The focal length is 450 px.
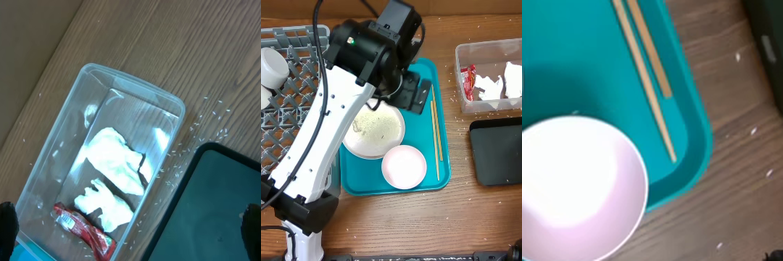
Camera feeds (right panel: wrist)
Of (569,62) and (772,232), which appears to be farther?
(772,232)

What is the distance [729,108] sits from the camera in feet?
1.347

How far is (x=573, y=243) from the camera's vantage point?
1.170 feet

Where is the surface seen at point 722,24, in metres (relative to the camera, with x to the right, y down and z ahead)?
(0.056, -0.088, 0.388)

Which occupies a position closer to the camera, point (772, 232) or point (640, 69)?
point (640, 69)

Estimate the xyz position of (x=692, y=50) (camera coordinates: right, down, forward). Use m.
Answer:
(0.031, -0.067, 0.385)

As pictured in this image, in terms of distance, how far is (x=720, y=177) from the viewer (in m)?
0.425

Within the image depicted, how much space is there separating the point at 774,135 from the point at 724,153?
0.048 metres

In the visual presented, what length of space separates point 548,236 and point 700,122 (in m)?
0.154

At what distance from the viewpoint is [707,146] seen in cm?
39.3

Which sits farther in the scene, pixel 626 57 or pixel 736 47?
pixel 736 47

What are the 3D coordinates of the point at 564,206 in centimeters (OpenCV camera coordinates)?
(-7.2, 6.2, 36.3)

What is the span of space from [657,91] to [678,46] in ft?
0.137

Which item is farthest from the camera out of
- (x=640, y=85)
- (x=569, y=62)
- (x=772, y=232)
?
(x=772, y=232)

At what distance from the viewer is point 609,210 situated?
1.190ft

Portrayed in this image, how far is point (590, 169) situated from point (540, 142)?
0.050 metres

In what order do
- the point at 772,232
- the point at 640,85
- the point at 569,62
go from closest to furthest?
the point at 569,62 < the point at 640,85 < the point at 772,232

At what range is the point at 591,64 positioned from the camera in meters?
0.355

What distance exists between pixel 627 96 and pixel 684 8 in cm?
8.4

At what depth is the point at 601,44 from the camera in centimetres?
35.4

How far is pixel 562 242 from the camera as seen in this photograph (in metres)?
0.354

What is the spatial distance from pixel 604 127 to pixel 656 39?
0.089 m

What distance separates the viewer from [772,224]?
45.6 centimetres
